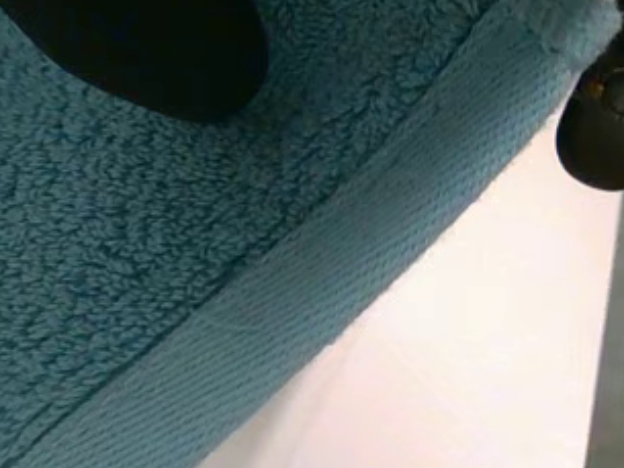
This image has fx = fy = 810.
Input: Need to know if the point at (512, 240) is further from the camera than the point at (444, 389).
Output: yes
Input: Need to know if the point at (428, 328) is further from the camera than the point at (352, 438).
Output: yes
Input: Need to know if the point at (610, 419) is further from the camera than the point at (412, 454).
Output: yes
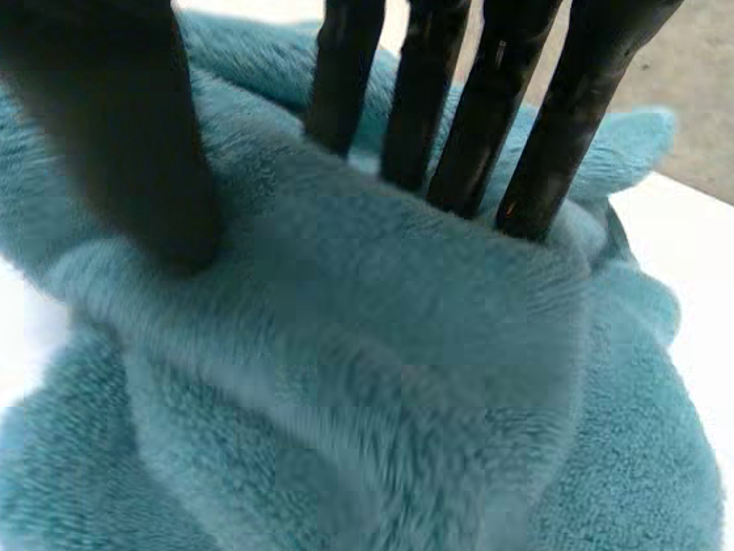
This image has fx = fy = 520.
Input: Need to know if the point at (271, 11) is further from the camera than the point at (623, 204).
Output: yes
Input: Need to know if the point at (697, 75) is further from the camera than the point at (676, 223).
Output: yes
